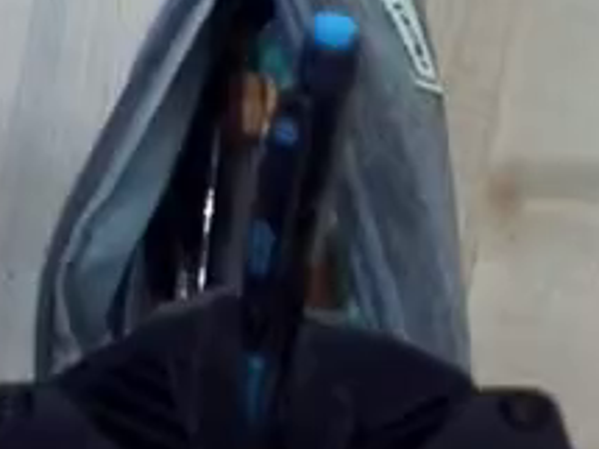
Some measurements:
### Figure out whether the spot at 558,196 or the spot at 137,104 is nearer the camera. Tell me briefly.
The spot at 137,104, I think.

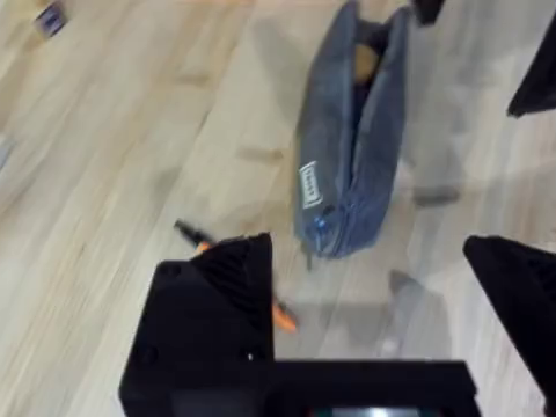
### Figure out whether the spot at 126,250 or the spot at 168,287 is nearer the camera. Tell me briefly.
The spot at 168,287, I think.

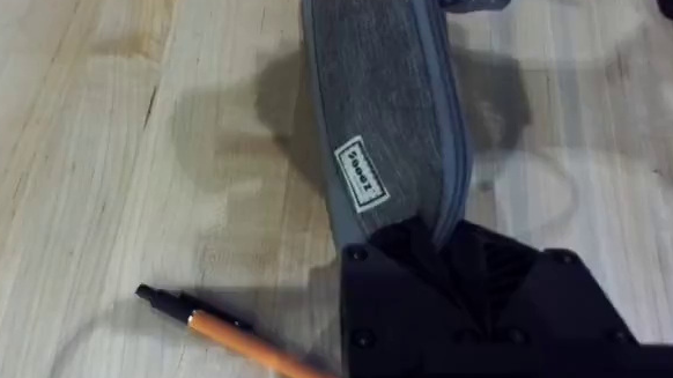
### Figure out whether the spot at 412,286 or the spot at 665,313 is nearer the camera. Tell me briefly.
The spot at 412,286, I think.

